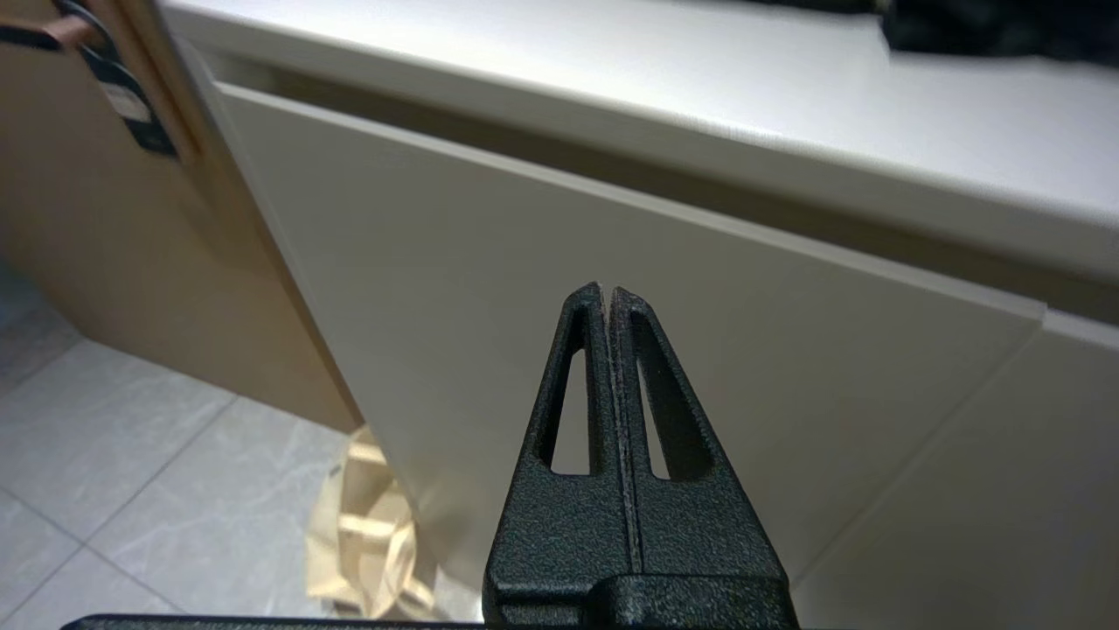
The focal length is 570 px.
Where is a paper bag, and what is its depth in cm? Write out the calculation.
Position in the image: (367, 533)
Edge pixels: (305, 571), (414, 519)
Size in pixels = √((414 − 305)² + (571 − 519)²) = 121 px
Real size ≈ 19.4 cm
Depth = focal length × real size / size in pixels = 570 × 19.4 / 121 = 91.4 cm
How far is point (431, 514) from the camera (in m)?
0.911
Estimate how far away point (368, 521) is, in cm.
90.7
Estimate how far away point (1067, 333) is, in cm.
25.4
